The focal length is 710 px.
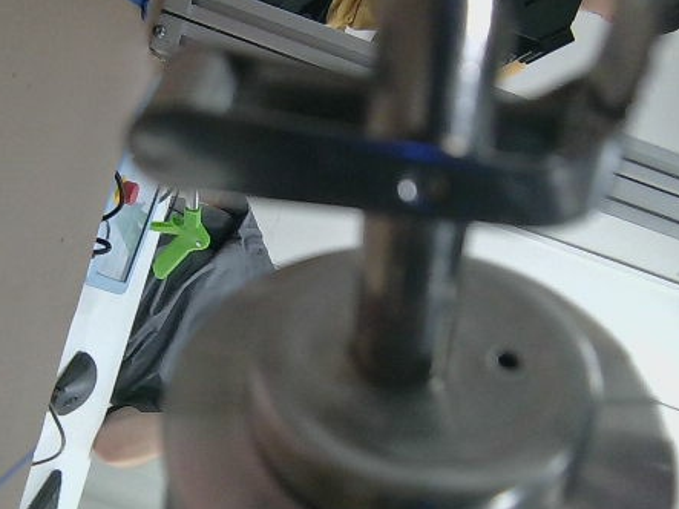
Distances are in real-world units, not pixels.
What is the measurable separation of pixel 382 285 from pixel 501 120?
35mm

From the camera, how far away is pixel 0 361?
48.5 cm

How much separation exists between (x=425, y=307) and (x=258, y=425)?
3.7 cm

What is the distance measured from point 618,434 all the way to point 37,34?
0.365 meters

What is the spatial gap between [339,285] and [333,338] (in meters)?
0.013

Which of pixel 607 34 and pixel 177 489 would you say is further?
pixel 607 34

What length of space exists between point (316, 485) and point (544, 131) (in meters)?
0.072

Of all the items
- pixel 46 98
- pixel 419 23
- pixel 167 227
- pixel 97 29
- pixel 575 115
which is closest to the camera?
pixel 419 23

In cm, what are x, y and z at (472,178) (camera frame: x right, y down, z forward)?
(2.0, -1.1, 10.8)

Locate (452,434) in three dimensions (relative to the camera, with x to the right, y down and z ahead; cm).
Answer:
(1.9, 3.0, 12.0)

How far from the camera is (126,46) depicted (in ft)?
1.683

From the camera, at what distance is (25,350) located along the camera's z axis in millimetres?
524

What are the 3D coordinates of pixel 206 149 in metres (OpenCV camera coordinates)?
(-0.021, -0.016, 0.109)

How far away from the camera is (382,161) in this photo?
0.354 ft

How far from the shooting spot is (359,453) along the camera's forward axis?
0.115 meters

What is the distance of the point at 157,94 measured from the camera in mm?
114

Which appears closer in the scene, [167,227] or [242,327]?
[242,327]

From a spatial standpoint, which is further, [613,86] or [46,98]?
[46,98]

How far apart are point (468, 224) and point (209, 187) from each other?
0.042m

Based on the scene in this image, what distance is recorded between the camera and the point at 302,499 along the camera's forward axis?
0.390ft

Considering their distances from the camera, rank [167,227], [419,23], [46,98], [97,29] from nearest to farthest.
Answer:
1. [419,23]
2. [46,98]
3. [97,29]
4. [167,227]

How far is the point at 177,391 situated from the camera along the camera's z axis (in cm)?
13.7

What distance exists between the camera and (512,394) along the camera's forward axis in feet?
0.415
